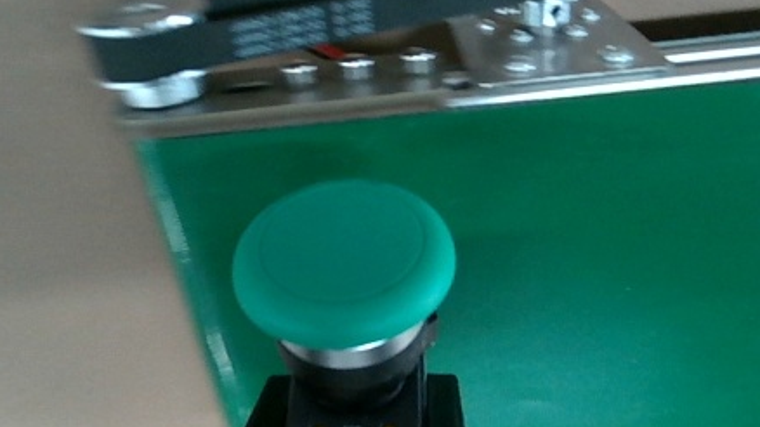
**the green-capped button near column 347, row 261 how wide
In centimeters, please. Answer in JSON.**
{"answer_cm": 4.0}

